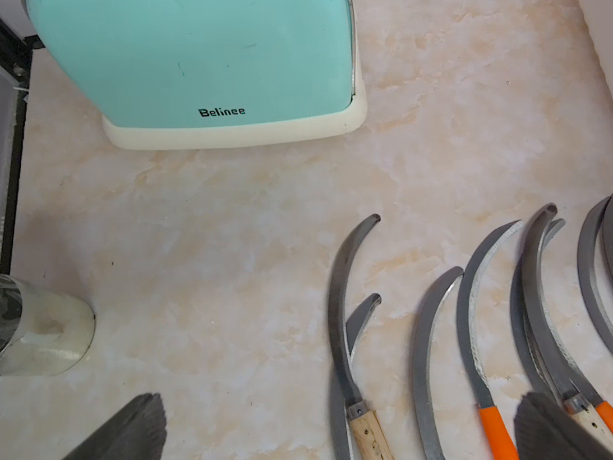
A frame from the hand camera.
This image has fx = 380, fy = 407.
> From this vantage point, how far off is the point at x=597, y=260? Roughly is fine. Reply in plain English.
The depth of the point at x=597, y=260 is 34 cm.
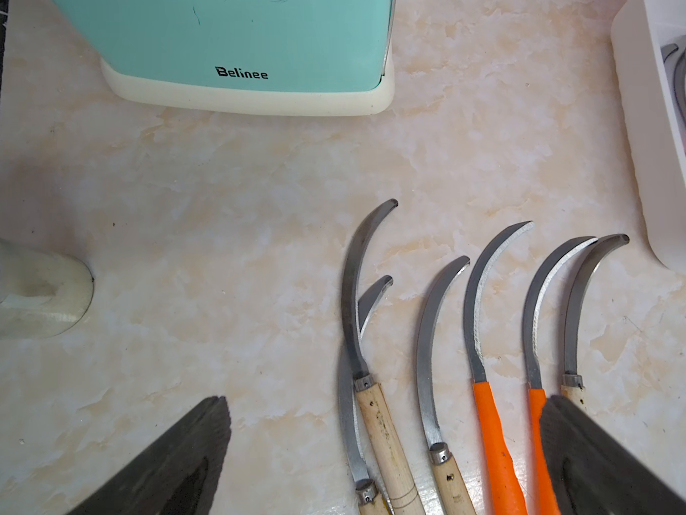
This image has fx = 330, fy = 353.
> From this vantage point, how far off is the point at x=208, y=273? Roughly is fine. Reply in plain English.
The depth of the point at x=208, y=273 is 32 cm.
